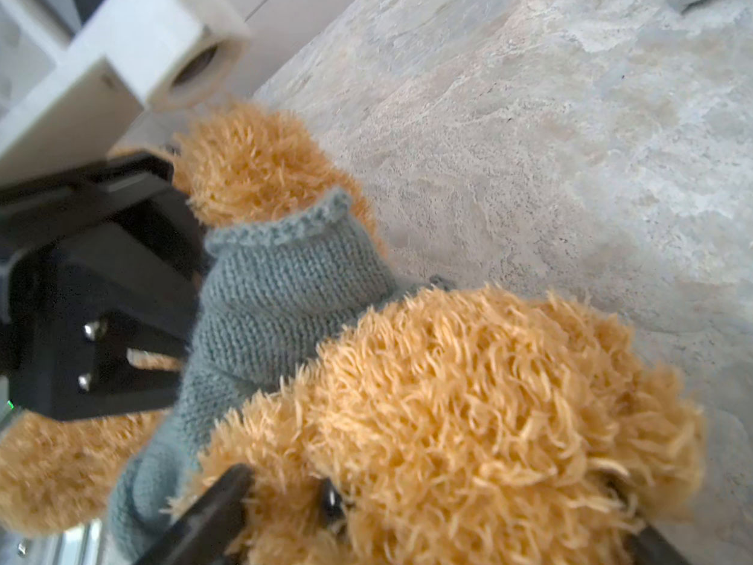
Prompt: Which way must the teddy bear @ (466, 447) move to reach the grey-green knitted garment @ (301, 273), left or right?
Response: left

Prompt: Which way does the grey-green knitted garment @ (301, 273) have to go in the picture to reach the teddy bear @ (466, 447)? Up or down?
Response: down

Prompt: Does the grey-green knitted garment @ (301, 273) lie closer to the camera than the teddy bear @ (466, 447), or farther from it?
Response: farther

